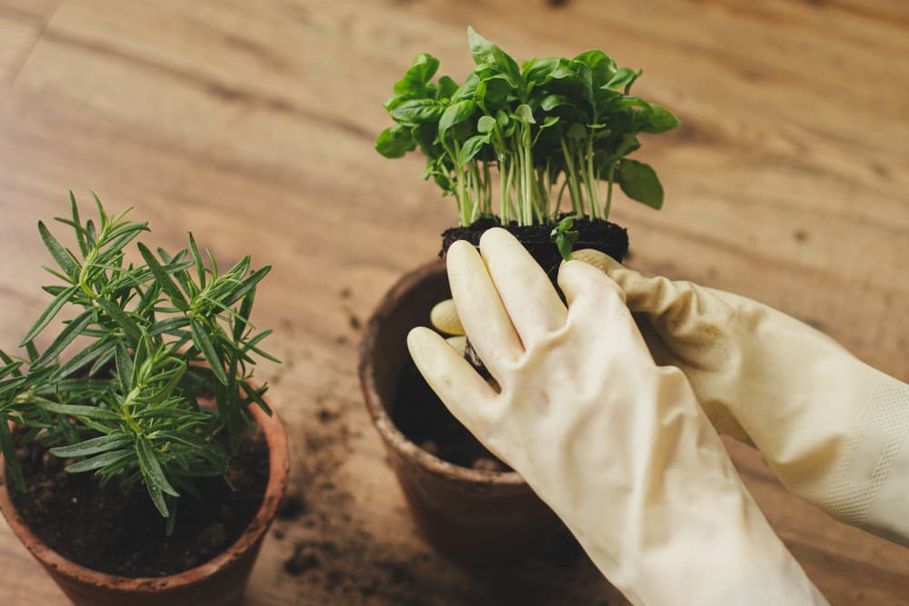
Input: Camera distance of point (646, 471)? Answer in centimetres.
Output: 58.8
Input: I need the actual distance from the terracotta pot at (427, 477) to the green foliage at (525, 134), not the on-screen one. Answer in centimetres.
Output: 18.9
Input: Please tell me the depth of the green foliage at (525, 134) as seen from the camera. Answer in centimetres.
Output: 63.5
Input: Tell me the distance between the camera and the terracotta pot at (427, 477). Answer in centimetres.
Output: 66.6
Input: point (880, 138) or point (908, 394) nearer to camera
Output: point (908, 394)
